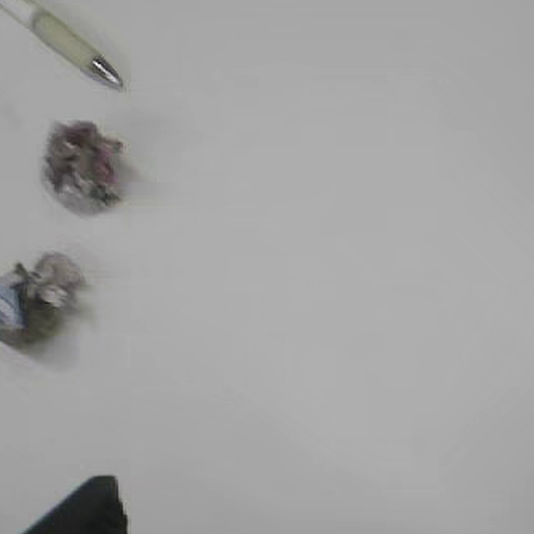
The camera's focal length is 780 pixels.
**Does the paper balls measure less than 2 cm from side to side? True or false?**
False.

